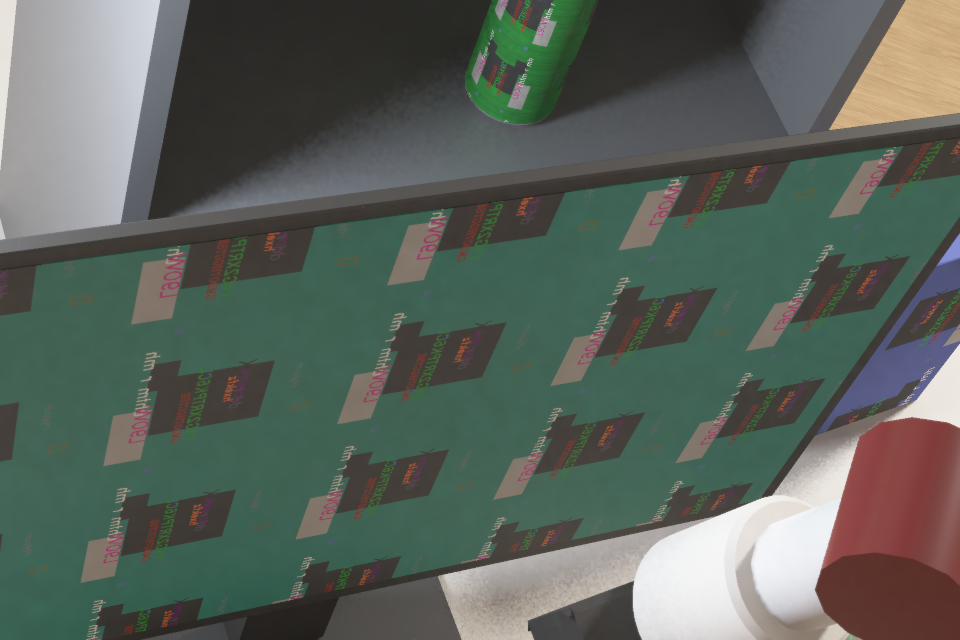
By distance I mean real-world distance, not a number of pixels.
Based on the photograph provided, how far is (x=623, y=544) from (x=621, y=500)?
0.483 ft

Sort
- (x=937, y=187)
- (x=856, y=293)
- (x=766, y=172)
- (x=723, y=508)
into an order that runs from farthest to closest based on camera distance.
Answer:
(x=723, y=508) → (x=856, y=293) → (x=937, y=187) → (x=766, y=172)

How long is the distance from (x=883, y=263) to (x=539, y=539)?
0.268m

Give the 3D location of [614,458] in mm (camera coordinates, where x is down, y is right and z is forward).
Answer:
(75, 73, 1106)

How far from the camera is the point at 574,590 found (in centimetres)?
127.0

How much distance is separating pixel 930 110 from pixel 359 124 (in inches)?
78.97

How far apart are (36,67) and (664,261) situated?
16.23 inches

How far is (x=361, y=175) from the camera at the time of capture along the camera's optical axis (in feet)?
3.529

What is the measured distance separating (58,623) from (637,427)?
0.318m

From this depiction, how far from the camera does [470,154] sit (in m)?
1.104

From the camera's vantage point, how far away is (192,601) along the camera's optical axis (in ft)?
3.513

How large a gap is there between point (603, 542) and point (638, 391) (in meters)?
0.270

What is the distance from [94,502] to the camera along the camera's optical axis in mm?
944

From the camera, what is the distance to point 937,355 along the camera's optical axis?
1371 mm

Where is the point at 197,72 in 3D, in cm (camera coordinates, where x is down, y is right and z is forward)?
(-13.3, -15.1, 108.9)

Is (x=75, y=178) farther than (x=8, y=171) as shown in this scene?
No

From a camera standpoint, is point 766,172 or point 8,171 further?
point 8,171

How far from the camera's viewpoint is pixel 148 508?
0.968m

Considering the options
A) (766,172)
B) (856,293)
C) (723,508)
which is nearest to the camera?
(766,172)

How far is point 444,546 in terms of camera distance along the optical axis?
112.5cm

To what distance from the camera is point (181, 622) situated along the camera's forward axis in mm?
1088

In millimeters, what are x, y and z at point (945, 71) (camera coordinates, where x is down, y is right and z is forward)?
(-368, 690, 3015)

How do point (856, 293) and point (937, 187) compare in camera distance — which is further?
point (856, 293)
